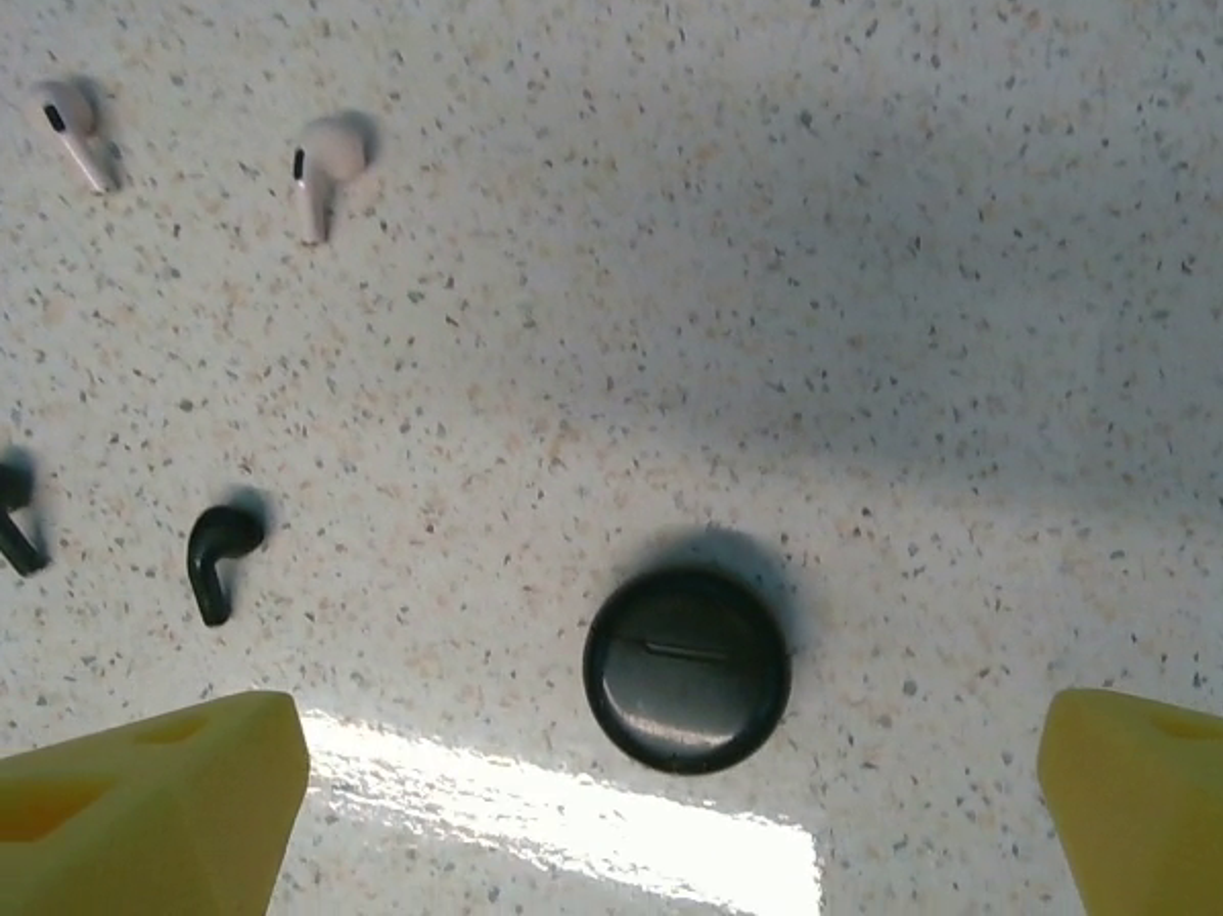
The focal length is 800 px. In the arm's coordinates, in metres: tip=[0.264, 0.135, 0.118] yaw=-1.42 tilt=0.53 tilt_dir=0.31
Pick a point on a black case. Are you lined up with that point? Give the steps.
Black case: pixel (686, 669)
Spot straight below the gripper: (704, 609)
Offset right in the image ≈ -0.004 m
Offset up in the image ≈ -0.014 m
Image right, in the arm's axes = (cos(yaw), sin(yaw)) = (cos(-1.42), sin(-1.42)) = (0.150, -0.989)
Image up, in the arm's axes = (-sin(yaw), cos(yaw)) = (0.989, 0.150)
Move = offset right × image right + offset up × image up = -0.004 × (0.150, -0.989) + (-0.014) × (0.989, 0.150) = (-0.014, 0.002) m
Goal = tip + move = (0.264, 0.135) + (-0.014, 0.002) = (0.250, 0.137) m
Distance to move = √((-0.014)² + 0.002²) = 0.014 m
Lined up (within 0.02 m)? 0.014 < 0.02, so yes
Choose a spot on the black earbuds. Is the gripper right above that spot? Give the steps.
Black earbuds: pixel (217, 555)
Spot straight below the gripper: (704, 609)
Offset right in the image ≈ -0.125 m
Offset up in the image ≈ 0.012 m
Image right, in the arm's axes = (cos(yaw), sin(yaw)) = (cos(-1.42), sin(-1.42)) = (0.150, -0.989)
Image up, in the arm's axes = (-sin(yaw), cos(yaw)) = (0.989, 0.150)
Move = offset right × image right + offset up × image up = -0.125 × (0.150, -0.989) + 0.012 × (0.989, 0.150) = (-0.007, 0.125) m
Goal = tip + move = (0.264, 0.135) + (-0.007, 0.125) = (0.257, 0.260) m
Distance to move = √((-0.007)² + 0.125²) = 0.125 m
Lined up (within 0.02 m)? 0.125 ≥ 0.02, so no
